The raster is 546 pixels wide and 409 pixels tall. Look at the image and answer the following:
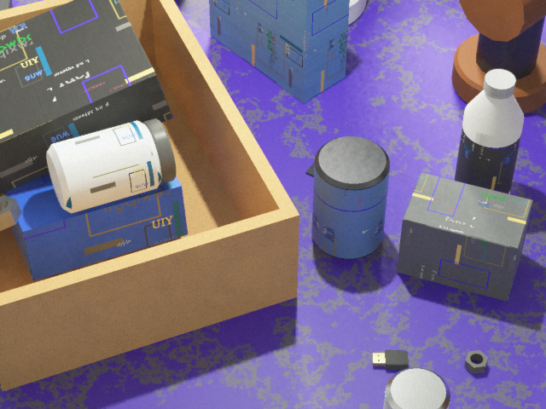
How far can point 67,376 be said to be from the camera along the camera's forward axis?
1268 millimetres

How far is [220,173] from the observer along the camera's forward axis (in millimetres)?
1430

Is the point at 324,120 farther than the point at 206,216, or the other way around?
the point at 324,120

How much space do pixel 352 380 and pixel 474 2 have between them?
0.447 meters

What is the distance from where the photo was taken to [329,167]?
130.5 centimetres

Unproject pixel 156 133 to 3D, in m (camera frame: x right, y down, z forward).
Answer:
(-0.112, -0.068, 1.291)

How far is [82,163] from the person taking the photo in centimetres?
126.5

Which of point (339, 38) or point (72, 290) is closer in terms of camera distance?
point (72, 290)

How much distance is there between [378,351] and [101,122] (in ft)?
1.152

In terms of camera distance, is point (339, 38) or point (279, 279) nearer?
point (279, 279)

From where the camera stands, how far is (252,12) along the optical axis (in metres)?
1.517

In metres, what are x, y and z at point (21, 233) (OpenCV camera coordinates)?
(-0.242, 0.028, 1.296)

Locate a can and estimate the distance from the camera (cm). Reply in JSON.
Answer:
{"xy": [350, 197], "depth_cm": 129.8}

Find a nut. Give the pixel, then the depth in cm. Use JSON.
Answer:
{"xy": [476, 357], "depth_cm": 128.0}

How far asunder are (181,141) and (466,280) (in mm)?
361

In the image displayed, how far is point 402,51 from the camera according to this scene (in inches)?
62.81

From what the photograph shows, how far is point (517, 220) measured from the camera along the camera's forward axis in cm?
130.0

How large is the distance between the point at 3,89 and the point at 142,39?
24.2cm

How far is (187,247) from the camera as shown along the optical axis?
4.002 ft
